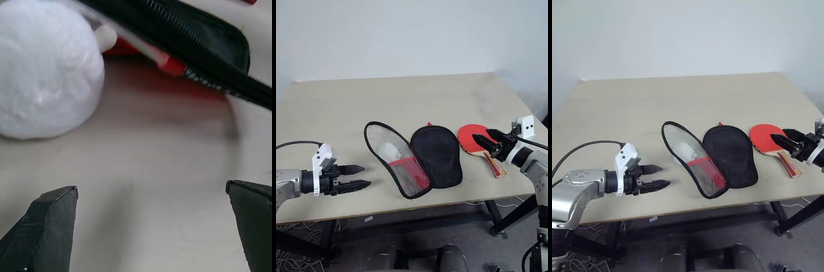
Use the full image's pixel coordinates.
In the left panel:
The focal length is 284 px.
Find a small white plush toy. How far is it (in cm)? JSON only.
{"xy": [31, 68], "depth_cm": 13.8}
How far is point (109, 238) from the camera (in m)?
0.153
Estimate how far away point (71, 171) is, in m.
0.171
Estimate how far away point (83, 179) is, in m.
0.170
